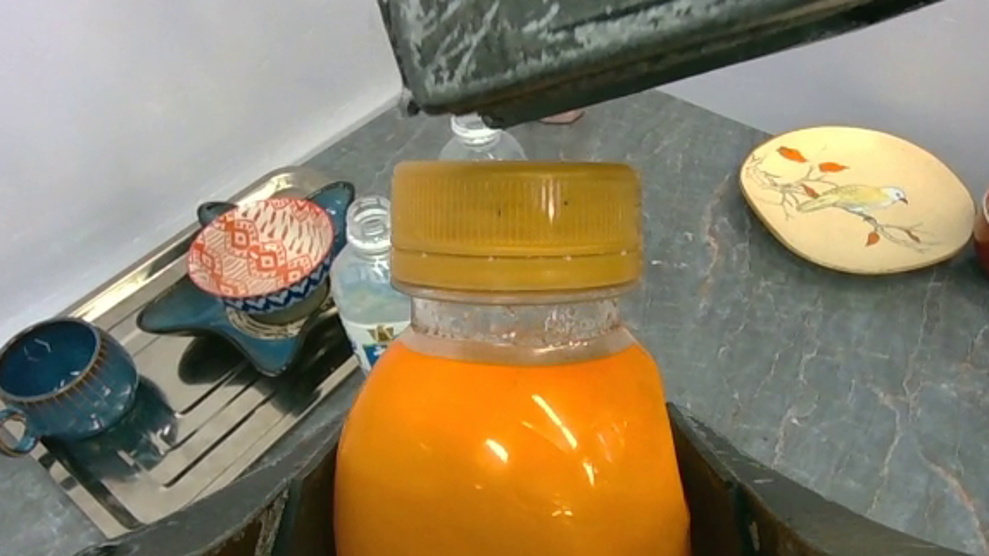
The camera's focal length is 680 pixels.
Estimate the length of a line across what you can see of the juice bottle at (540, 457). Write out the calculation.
Physical size ≈ 5.1 cm
Opposite edges: (339, 457), (674, 457)
Size in the image = 674 - 339 = 335 px
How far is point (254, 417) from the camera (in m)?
0.521
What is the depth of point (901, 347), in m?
0.533
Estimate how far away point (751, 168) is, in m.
0.645
